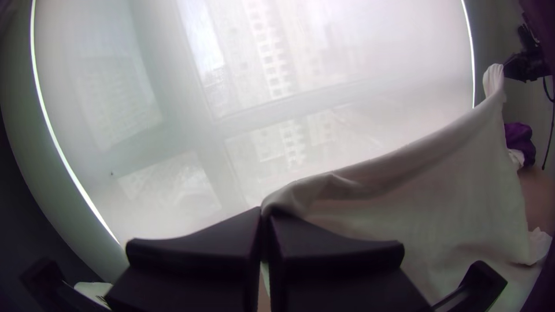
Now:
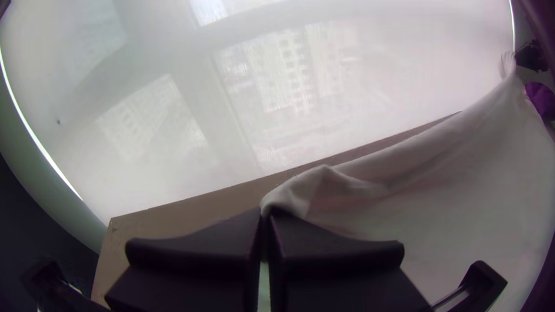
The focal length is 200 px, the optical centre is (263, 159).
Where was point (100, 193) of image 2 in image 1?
[132, 228]
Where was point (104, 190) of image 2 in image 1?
[136, 226]
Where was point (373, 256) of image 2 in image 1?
on the gripper
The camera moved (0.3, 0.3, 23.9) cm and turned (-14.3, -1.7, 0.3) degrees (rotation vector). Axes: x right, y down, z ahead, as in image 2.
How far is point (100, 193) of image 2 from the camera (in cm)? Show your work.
Match in image 1: (132, 228)
Lens distortion: too large to triangulate
Estimated depth ≈ 45.6 cm
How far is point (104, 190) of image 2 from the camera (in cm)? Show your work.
Match in image 1: (136, 226)
Lens distortion: too large to triangulate
Estimated depth ≈ 45.1 cm
